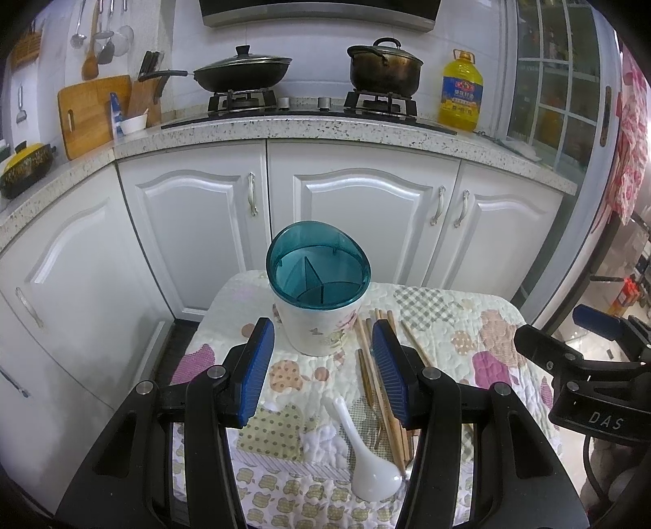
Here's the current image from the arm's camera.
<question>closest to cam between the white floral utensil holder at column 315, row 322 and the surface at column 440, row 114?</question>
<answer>white floral utensil holder at column 315, row 322</answer>
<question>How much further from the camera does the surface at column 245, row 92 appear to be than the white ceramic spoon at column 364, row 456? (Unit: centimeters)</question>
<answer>37.4</answer>
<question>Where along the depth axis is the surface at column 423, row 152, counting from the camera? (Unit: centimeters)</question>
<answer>47.6</answer>
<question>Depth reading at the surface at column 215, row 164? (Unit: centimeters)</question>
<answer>50.3</answer>
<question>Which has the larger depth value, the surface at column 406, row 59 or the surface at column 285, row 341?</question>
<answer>surface at column 406, row 59</answer>
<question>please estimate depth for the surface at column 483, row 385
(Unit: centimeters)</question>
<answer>28.1</answer>
